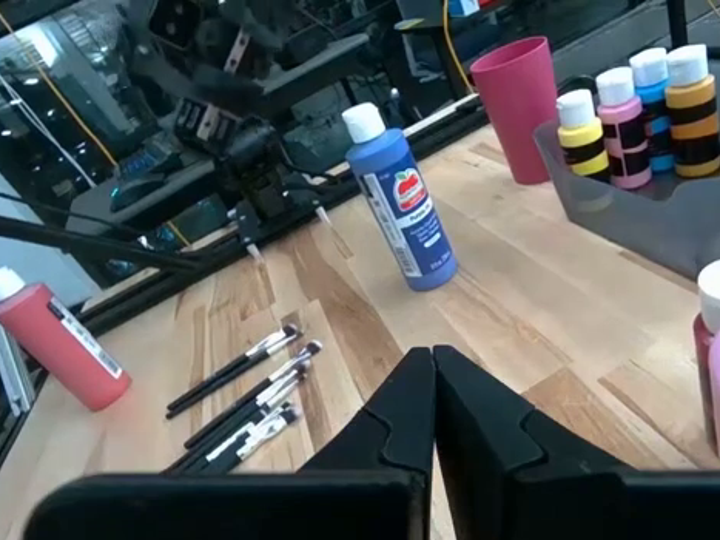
If the camera swivels sideways, in which direction, right or left, does the red cup get centred before it is lost?

right

Which way would a fan aimed from the red cup at the yellow paint bottle near (691, 93) push the air, left or right as seen by the camera?

right

Would the part of the grey tray near (694, 222) be in the half of this photo touching the neighbouring image if the neighbour went on the left?

no

